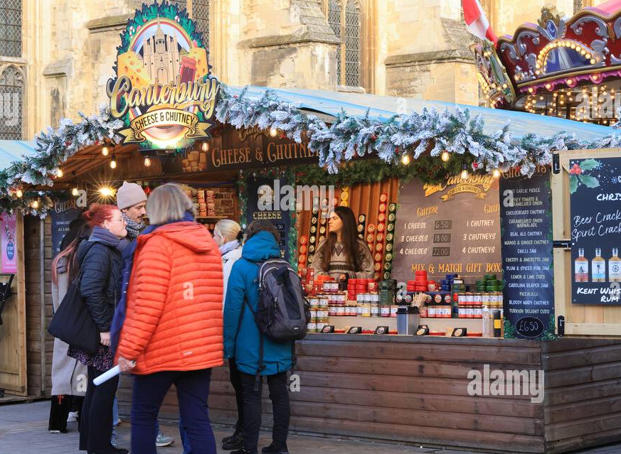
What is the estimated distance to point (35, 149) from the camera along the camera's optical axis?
37.3 feet

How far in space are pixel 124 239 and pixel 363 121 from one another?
1956 millimetres

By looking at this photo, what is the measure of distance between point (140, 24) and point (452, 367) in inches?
153

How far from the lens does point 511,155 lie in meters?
8.66

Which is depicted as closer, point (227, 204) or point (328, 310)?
point (328, 310)

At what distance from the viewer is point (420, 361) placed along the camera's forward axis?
30.4 feet

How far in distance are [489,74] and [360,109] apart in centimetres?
315

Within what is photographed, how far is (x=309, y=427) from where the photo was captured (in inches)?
391

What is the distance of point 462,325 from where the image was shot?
9.42 meters

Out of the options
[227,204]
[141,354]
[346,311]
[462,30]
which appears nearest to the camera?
[141,354]

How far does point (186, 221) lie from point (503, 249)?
325 centimetres

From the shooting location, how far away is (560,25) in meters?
11.5

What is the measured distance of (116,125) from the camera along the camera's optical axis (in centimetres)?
1066

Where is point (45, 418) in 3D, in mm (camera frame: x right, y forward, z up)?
(-2365, 11263, -1711)

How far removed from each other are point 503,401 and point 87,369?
2.95m

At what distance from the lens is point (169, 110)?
34.0 feet

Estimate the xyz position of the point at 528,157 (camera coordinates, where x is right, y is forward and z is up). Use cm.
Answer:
(150, 872, 48)

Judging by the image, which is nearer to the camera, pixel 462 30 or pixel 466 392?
pixel 466 392

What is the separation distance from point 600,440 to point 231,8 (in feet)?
55.8

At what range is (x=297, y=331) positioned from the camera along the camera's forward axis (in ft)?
27.6

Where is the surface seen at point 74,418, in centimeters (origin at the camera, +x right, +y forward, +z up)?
(-203, 1082, -165)

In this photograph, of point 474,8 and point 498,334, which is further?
point 474,8

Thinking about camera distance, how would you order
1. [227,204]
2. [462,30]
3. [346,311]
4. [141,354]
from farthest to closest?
[462,30] > [227,204] > [346,311] > [141,354]
